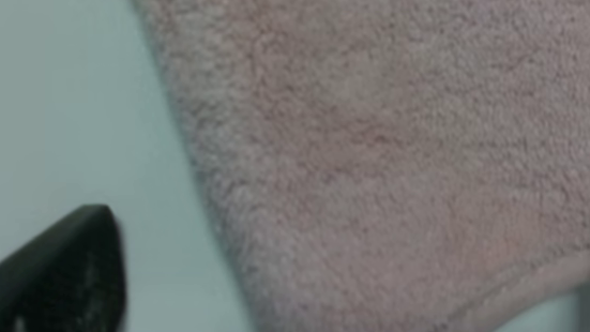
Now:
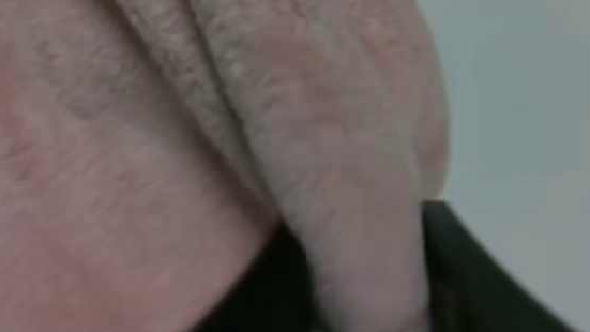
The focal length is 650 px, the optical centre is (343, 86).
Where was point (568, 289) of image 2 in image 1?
out of view
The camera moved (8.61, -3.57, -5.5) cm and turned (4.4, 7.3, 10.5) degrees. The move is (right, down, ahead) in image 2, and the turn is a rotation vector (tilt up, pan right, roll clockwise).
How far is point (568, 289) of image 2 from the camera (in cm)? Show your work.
Same point in image 1: out of view, so can't triangulate
Estimated depth ≈ 23.8 cm
